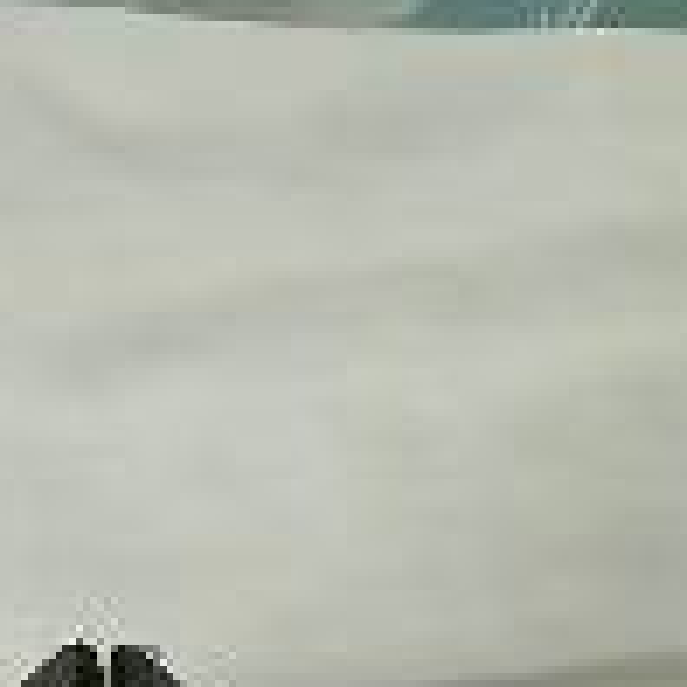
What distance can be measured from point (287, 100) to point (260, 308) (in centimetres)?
4.0

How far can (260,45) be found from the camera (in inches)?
12.42

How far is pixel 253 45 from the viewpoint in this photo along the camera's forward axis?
0.314 meters

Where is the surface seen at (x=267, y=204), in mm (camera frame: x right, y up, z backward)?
(-14, 26, -315)

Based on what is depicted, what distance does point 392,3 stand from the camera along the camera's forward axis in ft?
1.124

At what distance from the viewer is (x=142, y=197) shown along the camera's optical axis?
29.5 centimetres

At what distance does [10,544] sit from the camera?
0.903 ft

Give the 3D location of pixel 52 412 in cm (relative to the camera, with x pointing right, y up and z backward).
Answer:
(-4.9, -1.2, -28.1)

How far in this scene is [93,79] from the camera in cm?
28.9

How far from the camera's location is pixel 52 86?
28.3cm

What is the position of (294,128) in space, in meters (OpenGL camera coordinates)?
(-0.009, 0.041, -0.320)

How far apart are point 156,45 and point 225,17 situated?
1.8cm

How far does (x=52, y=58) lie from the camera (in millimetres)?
283

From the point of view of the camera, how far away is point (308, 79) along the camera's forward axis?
12.73 inches

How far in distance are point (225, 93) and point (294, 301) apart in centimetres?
4.1
